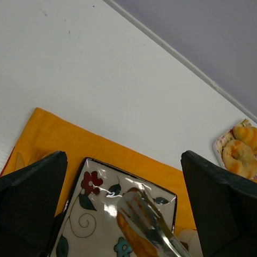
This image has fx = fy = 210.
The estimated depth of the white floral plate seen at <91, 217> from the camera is 33.2 cm.
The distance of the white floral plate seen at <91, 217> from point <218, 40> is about 50.5 cm.
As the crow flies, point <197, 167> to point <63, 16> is 41.9 cm.
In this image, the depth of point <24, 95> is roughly 33.7 cm.
